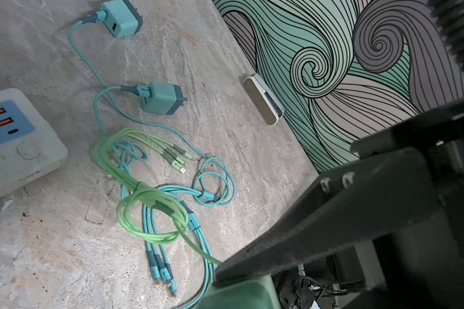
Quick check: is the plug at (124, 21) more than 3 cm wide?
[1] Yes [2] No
1
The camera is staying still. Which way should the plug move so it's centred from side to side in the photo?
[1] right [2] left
1
